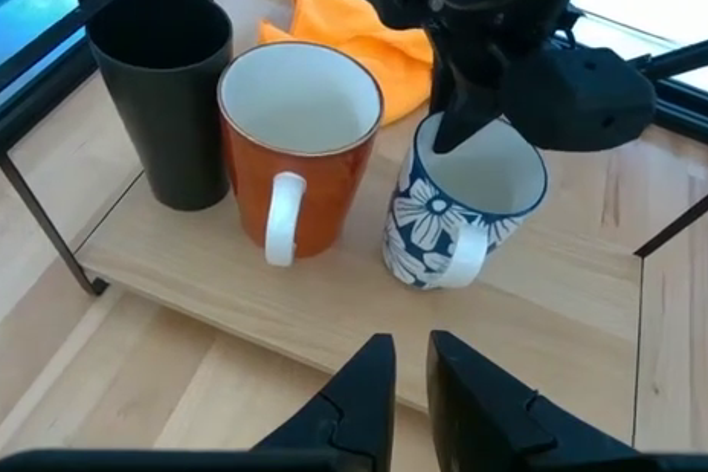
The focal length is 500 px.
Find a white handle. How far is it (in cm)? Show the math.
Pixel: (289, 181)
Opposite edges: (276, 265), (291, 173)
Size in the image = √((291 - 276)² + (265 - 173)²) = 93 px
Actual size ≈ 5.2 cm
Distance from the camera = focal length · actual size / size in the image = 500 · 5.2 / 93 = 28.0 cm
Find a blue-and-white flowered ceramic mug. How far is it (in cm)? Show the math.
Pixel: (469, 185)
Opposite edges: (399, 181), (517, 225)
Size in the image = √((517 - 399)² + (225 - 181)²) = 126 px
Actual size ≈ 7.5 cm
Distance from the camera = focal length · actual size / size in the image = 500 · 7.5 / 126 = 29.8 cm
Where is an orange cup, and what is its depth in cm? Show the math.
Pixel: (299, 95)
Opposite edges: (294, 41), (316, 252)
Size in the image = √((316 - 294)² + (252 - 41)²) = 212 px
Actual size ≈ 13.8 cm
Distance from the camera = focal length · actual size / size in the image = 500 · 13.8 / 212 = 32.5 cm
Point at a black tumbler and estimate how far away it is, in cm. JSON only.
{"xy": [160, 35], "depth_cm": 30.1}
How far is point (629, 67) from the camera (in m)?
0.22
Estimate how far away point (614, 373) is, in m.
0.36
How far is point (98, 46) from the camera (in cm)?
26.4
